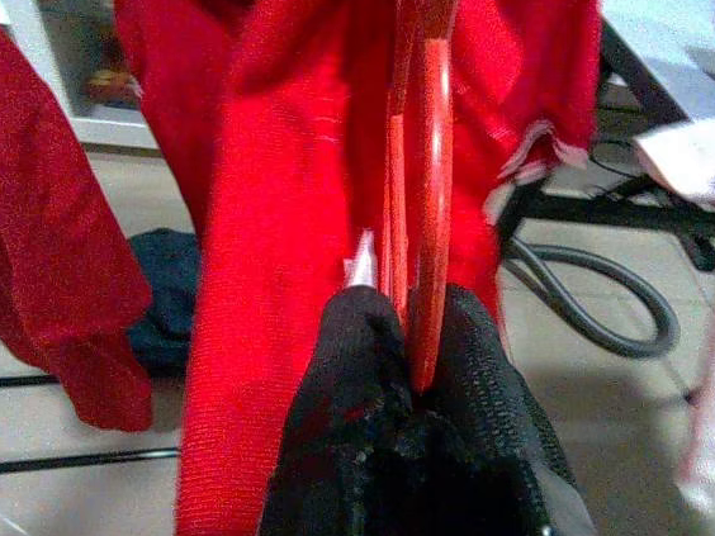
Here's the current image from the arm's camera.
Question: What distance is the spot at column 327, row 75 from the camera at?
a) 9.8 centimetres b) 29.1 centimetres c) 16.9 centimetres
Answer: c

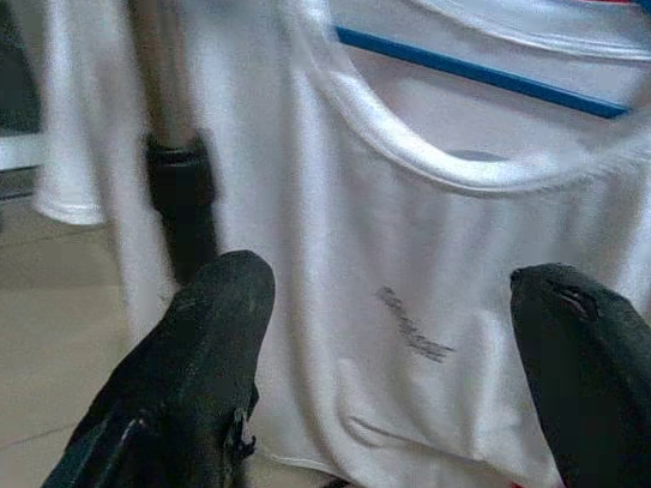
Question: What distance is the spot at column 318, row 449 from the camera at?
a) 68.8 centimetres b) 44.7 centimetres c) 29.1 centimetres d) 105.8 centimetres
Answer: b

